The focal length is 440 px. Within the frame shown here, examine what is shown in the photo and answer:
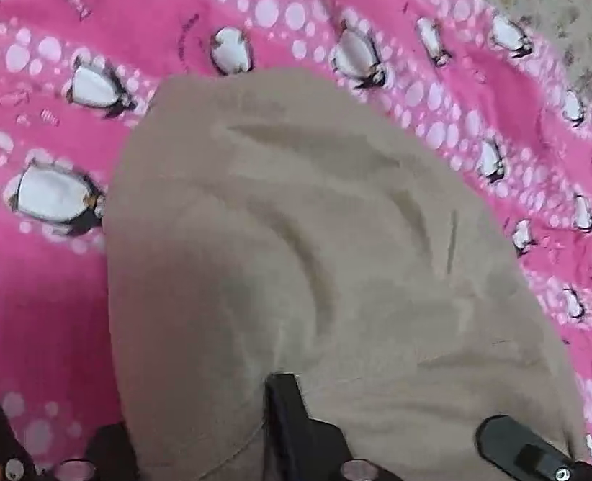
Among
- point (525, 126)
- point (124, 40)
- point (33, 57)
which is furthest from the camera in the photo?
point (525, 126)

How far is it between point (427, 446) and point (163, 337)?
3.59 inches

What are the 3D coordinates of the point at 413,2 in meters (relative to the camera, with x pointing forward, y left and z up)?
(0.363, -0.117, 0.221)

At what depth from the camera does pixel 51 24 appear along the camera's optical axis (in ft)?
0.819

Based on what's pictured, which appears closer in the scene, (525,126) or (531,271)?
(525,126)

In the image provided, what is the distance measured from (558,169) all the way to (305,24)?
335 millimetres

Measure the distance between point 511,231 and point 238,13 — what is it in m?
0.365

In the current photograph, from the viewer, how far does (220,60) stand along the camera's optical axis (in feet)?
1.004

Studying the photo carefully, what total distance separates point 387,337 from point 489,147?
348mm

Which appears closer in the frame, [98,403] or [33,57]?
[98,403]

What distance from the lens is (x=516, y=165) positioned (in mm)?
442

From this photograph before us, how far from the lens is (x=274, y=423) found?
0.100 metres

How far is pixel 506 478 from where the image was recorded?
0.414ft

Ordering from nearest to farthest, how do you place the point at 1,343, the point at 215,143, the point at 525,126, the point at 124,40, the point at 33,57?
the point at 1,343 → the point at 215,143 → the point at 33,57 → the point at 124,40 → the point at 525,126

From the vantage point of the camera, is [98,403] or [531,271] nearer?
[98,403]

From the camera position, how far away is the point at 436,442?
0.132 m

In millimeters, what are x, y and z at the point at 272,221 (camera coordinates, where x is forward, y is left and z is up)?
(147, 8, 6)

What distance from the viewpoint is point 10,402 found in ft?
0.360

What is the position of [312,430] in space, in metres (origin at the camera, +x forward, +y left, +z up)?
(0.094, -0.005, -0.043)

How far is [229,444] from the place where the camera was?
3.84 inches

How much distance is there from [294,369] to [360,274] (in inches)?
1.73

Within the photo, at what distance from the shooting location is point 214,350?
4.35 inches

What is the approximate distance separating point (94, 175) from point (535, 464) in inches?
9.29
